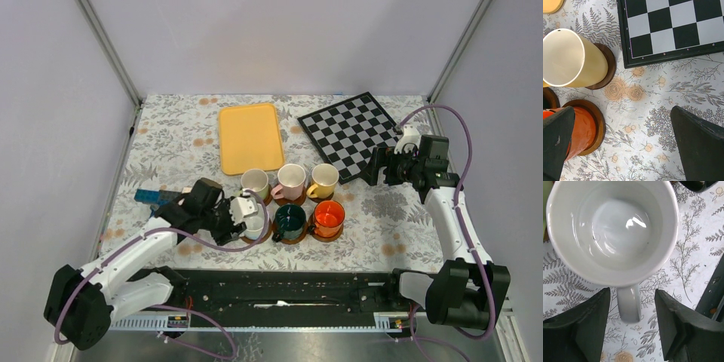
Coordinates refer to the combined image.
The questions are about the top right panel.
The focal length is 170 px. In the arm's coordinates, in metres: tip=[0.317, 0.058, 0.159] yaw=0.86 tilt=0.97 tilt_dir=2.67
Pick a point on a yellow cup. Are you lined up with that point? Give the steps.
Yellow cup: at (591, 65)
Where the gripper would land if it went straight down: (653, 104)
Offset right in the image ≈ -0.071 m
Offset up in the image ≈ 0.056 m
Image right, in the arm's axes = (cos(yaw), sin(yaw)) = (cos(0.86), sin(0.86)) = (0.652, 0.758)
Image up, in the arm's axes = (-sin(yaw), cos(yaw)) = (-0.758, 0.652)
Move = offset right × image right + offset up × image up = -0.071 × (0.652, 0.758) + 0.056 × (-0.758, 0.652) = (-0.089, -0.017) m
New position = tip + move = (0.317, 0.058) + (-0.089, -0.017) = (0.228, 0.041) m
Length of the move = √((-0.089)² + (-0.017)²) = 0.091 m
Lined up (within 0.02 m)? 0.091 ≥ 0.02, so no
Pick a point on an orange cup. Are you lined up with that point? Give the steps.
Orange cup: at (584, 129)
Where the gripper would land if it went straight down: (653, 104)
Offset right in the image ≈ -0.101 m
Offset up in the image ≈ -0.039 m
Image right, in the arm's axes = (cos(yaw), sin(yaw)) = (cos(0.86), sin(0.86)) = (0.652, 0.758)
Image up, in the arm's axes = (-sin(yaw), cos(yaw)) = (-0.758, 0.652)
Move = offset right × image right + offset up × image up = -0.101 × (0.652, 0.758) + (-0.039) × (-0.758, 0.652) = (-0.036, -0.102) m
New position = tip + move = (0.317, 0.058) + (-0.036, -0.102) = (0.281, -0.044) m
Length of the move = √((-0.036)² + (-0.102)²) = 0.108 m
Lined up (within 0.02 m)? 0.108 ≥ 0.02, so no
